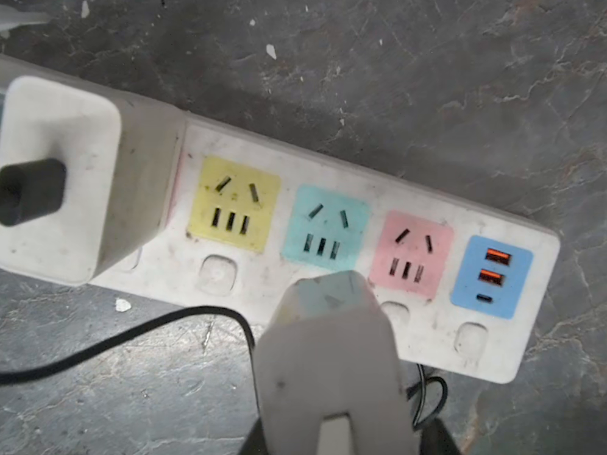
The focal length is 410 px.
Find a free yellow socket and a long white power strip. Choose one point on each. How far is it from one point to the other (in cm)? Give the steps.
Free yellow socket: at (238, 192), depth ≈ 18.0 cm
Long white power strip: at (278, 215), depth ≈ 18.3 cm
Difference in the image plane ≈ 1.9 cm
Depth difference = 18.3 − 18.0 = 0.3 cm
Distance = √(difference in the image plane² + depth difference²) = √(1.9² + 0.3²) = 1.9 cm
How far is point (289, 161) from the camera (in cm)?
18.0
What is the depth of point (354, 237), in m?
0.19
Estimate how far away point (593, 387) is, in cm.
25.3
